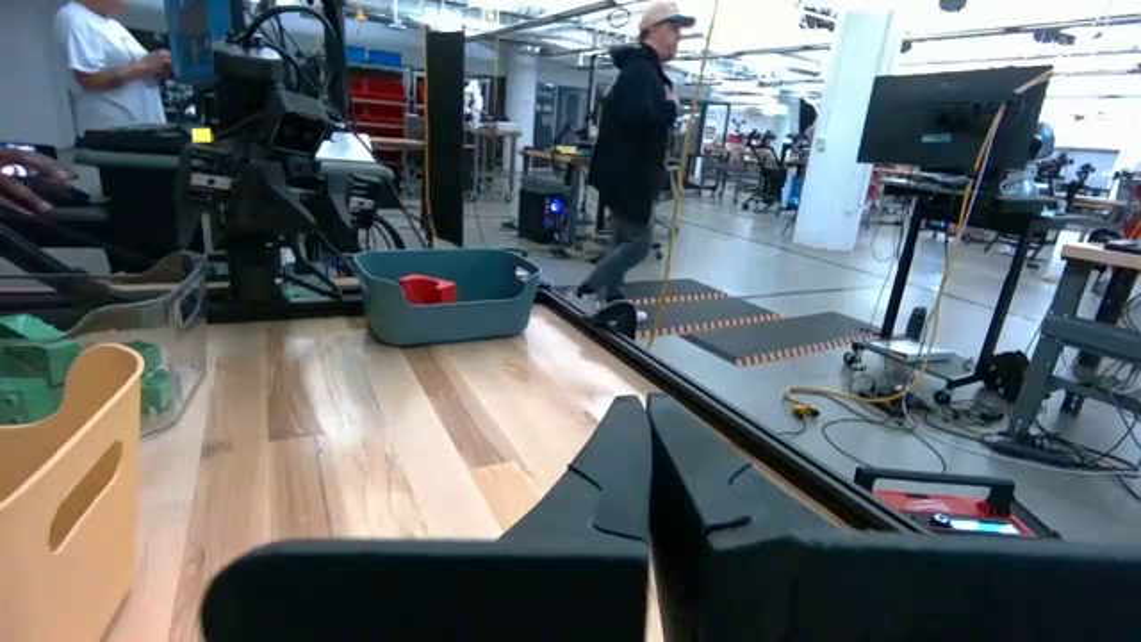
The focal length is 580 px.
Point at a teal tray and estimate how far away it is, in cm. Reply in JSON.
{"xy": [492, 275], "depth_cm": 79.8}
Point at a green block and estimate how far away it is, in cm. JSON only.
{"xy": [29, 402], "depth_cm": 41.9}
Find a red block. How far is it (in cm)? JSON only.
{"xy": [430, 291], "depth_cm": 67.4}
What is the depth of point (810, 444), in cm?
245.2
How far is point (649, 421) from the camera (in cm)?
9.2
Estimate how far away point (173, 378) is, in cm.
46.6
